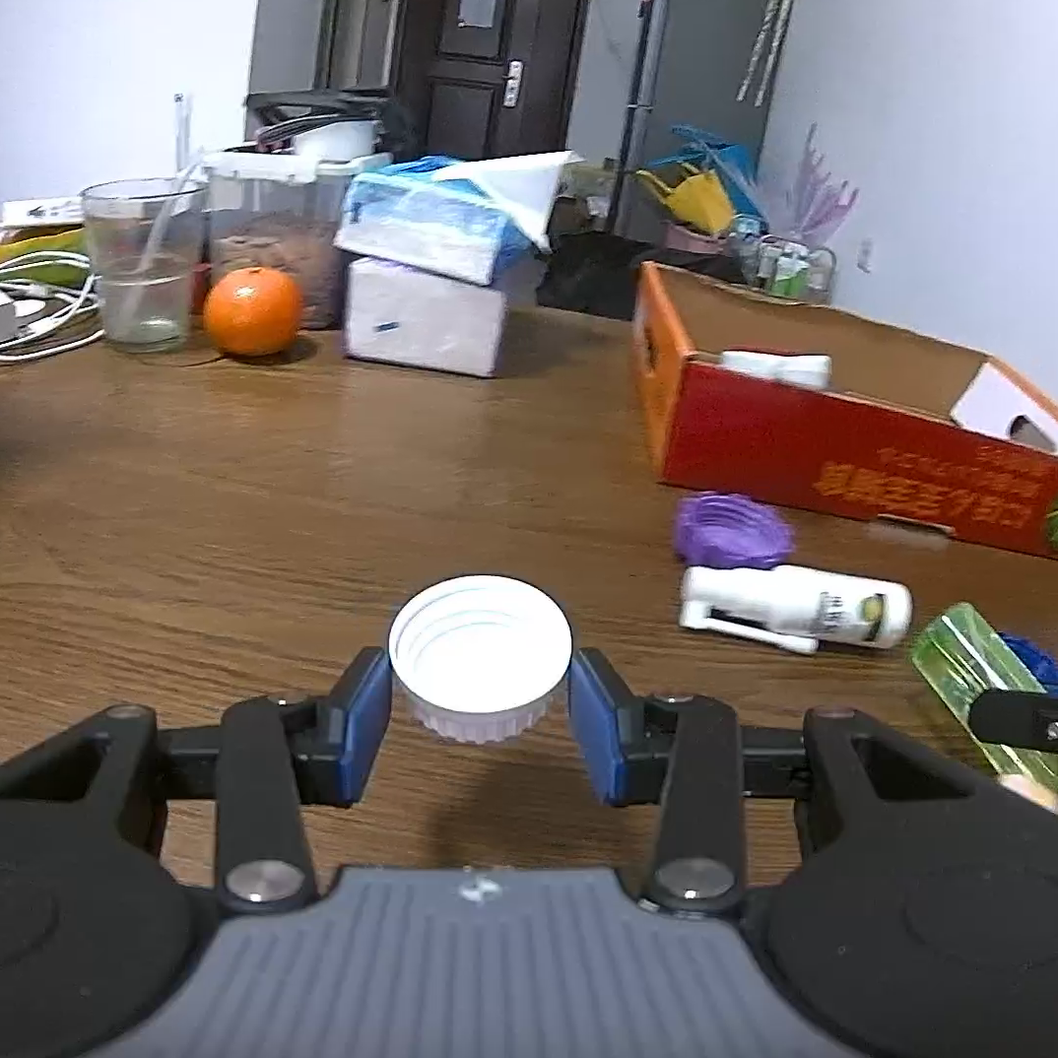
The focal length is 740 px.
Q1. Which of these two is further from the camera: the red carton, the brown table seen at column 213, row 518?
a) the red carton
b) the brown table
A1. a

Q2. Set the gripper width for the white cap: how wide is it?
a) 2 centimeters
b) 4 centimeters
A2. b

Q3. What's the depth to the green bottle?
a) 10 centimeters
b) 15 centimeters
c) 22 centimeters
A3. c

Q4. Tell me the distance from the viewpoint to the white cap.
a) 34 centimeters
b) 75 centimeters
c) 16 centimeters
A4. c

